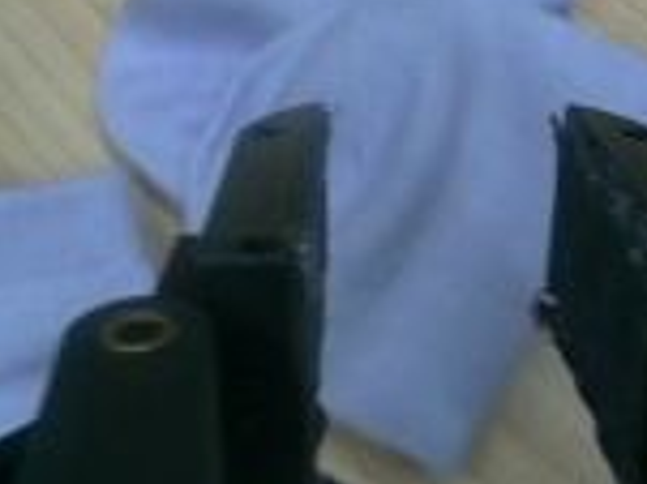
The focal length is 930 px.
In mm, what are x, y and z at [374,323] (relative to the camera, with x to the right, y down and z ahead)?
(9, 14, 165)

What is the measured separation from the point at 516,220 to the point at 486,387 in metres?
0.030

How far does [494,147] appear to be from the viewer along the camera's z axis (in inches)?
6.81

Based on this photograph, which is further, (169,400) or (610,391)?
(610,391)

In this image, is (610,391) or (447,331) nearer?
(610,391)

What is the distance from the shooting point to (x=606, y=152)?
90 mm

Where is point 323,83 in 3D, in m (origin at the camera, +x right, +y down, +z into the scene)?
(0.000, -0.030, 0.173)

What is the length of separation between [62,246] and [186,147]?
0.031m

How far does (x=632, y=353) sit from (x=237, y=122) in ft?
0.368

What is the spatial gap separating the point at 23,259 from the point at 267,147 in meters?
0.090

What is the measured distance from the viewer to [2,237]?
16.9 centimetres

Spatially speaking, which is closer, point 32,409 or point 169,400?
point 169,400

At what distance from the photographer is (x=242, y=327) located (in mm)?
74

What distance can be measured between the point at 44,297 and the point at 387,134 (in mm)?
67

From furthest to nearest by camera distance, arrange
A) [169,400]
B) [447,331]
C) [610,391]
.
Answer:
[447,331]
[610,391]
[169,400]

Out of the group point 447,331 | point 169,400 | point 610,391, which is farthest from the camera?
point 447,331

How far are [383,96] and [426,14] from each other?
20 mm

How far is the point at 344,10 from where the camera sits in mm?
179

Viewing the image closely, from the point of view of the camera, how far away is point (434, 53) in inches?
6.73

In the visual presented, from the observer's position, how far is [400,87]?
17.0 centimetres

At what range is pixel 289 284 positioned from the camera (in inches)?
2.89

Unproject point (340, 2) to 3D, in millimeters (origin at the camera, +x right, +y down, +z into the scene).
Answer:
(4, -48, 181)

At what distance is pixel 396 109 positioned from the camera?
0.170 metres
